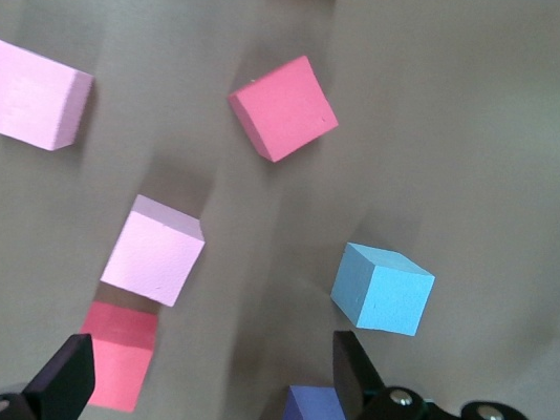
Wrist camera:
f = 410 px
1. From fingertips to the crimson cube, what's the distance?
Options: 18.8 centimeters | 6.5 centimeters | 11.1 centimeters
18.8 centimeters
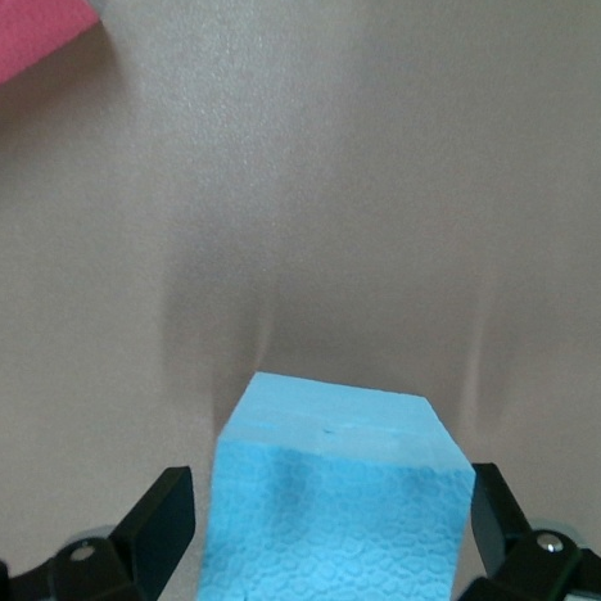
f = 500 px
2. From fingertips to the blue cube at (333,493), what's the distance?
Options: 3.1 centimeters | 1.6 centimeters | 5.9 centimeters
5.9 centimeters
